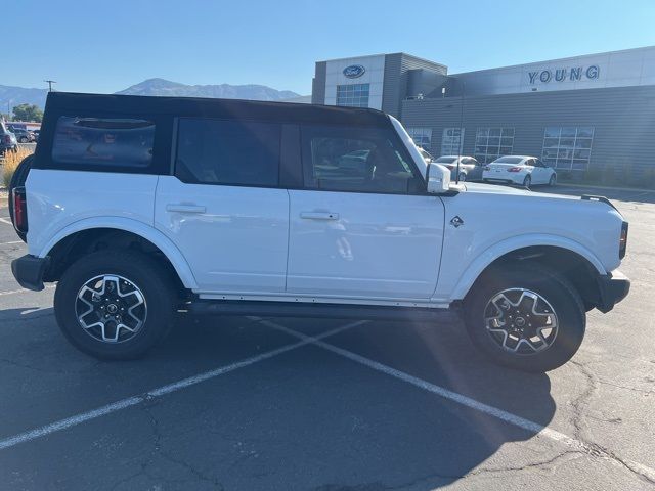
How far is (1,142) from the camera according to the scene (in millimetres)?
21188

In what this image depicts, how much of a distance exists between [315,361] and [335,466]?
1494mm

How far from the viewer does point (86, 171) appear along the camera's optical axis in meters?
4.05

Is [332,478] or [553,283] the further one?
[553,283]

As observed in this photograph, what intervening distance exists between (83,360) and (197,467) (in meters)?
1.90

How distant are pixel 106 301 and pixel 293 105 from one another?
220 cm

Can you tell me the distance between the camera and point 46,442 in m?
3.03

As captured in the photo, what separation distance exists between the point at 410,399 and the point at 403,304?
0.80 m

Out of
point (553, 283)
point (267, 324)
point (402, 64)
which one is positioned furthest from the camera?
point (402, 64)

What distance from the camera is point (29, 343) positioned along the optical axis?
14.8 feet

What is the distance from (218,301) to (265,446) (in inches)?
58.0

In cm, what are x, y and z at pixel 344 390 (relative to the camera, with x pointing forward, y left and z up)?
(384, -13, -110)

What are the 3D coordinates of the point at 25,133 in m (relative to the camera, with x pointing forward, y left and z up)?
(48.25, 28.84, 10.69)

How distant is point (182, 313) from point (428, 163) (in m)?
2.79

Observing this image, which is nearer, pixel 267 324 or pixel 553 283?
pixel 553 283

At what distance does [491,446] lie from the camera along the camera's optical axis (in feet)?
10.4

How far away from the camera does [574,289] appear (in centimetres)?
413

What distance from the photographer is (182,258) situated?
4066 mm

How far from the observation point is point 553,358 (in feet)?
13.5

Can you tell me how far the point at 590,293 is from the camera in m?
4.39

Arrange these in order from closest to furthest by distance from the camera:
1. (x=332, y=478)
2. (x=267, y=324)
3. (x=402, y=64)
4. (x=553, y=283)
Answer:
(x=332, y=478), (x=553, y=283), (x=267, y=324), (x=402, y=64)

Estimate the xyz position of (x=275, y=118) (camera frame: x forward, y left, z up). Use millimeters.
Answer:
(4098, 419, 1032)
